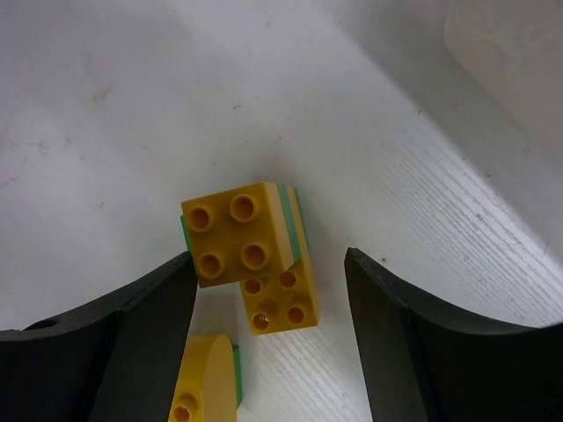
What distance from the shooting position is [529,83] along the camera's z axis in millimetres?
124

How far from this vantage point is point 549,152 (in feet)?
0.49

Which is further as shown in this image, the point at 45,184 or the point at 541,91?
the point at 45,184

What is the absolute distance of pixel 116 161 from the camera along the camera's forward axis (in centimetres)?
20.0

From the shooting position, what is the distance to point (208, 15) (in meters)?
0.19

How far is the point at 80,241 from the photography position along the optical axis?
0.21 m

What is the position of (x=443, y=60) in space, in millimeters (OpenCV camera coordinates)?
(76, -73, 164)

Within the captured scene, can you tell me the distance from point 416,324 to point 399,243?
4.06 inches

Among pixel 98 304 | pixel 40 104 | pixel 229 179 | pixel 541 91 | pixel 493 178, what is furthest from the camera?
pixel 40 104

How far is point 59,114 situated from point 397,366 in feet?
0.74

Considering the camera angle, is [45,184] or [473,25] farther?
[45,184]

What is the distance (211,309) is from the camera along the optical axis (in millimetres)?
192

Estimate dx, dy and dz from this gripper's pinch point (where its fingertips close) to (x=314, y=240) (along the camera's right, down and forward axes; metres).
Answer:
(0.021, -0.005, 0.030)

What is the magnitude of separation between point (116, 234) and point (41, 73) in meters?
0.11

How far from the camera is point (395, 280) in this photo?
10.5 cm

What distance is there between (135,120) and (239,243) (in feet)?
0.40

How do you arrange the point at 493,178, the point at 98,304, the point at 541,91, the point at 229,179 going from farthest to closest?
the point at 229,179
the point at 493,178
the point at 541,91
the point at 98,304

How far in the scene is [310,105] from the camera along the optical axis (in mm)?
177

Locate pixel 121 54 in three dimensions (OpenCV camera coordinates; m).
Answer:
(-0.092, -0.091, 0.197)

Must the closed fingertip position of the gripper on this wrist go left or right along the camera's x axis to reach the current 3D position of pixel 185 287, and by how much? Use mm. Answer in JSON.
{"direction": "left", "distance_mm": 31}

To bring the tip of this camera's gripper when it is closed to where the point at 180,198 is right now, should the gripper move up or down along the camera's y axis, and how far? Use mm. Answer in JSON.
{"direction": "up", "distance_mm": 28}

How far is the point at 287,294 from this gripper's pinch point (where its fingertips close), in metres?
0.02

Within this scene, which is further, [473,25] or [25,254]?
[25,254]

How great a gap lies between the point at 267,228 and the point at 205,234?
22mm

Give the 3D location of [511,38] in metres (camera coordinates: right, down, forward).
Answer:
(0.076, -0.058, 0.114)

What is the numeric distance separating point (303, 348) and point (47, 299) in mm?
161

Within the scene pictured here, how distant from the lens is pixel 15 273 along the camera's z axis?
8.54 inches
